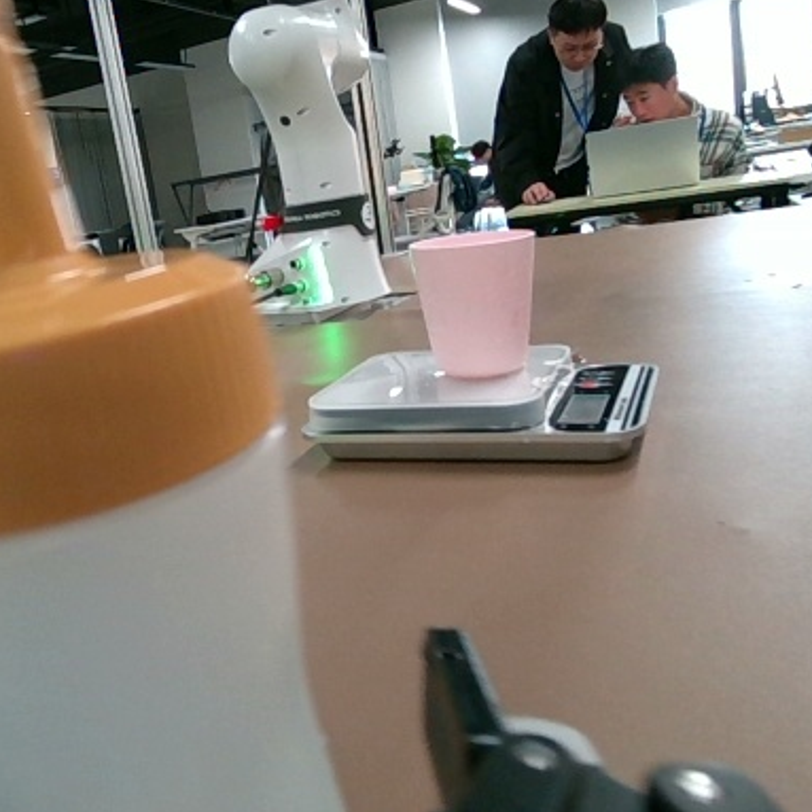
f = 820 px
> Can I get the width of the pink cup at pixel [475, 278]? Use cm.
For the pink cup at pixel [475, 278], the width is 6.5 cm.
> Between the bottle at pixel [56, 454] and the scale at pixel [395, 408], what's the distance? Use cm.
The distance from the bottle at pixel [56, 454] to the scale at pixel [395, 408] is 41.4 cm.
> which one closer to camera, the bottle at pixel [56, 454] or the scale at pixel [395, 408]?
Checking the bottle at pixel [56, 454] against the scale at pixel [395, 408], the one with less depth is the bottle.
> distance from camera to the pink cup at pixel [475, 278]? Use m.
Looking through the camera, the pink cup at pixel [475, 278] is about 0.479 m away.
